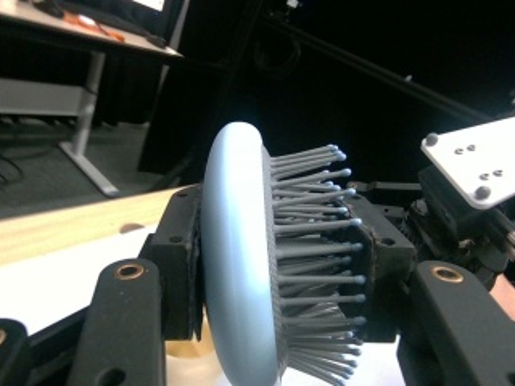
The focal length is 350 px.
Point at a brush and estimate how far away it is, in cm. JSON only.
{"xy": [293, 280], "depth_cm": 8.4}
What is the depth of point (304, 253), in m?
0.087
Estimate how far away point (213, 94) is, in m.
1.524
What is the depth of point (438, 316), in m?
0.061
